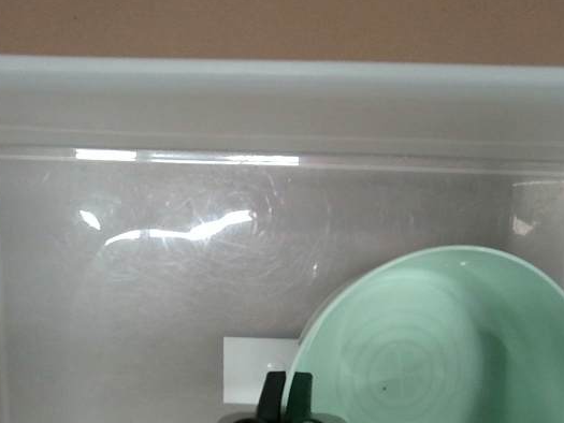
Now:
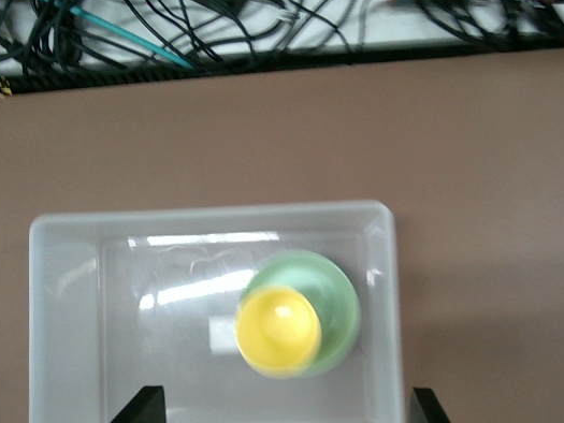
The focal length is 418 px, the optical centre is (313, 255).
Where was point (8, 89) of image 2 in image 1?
out of view
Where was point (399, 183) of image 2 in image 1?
out of view
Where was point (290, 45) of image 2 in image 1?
out of view
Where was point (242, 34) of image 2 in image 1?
out of view
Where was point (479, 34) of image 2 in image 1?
out of view
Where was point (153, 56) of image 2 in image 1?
out of view
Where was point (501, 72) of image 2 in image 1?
out of view
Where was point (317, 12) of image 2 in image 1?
out of view
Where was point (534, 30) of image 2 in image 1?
out of view
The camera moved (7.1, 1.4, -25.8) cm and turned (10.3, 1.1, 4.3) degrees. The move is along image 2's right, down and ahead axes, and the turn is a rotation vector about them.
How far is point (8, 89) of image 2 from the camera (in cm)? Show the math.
In image 1: out of view, so can't triangulate
Depth ≈ 47.9 cm
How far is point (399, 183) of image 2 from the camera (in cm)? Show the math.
In image 1: out of view, so can't triangulate
Depth ≈ 46.5 cm
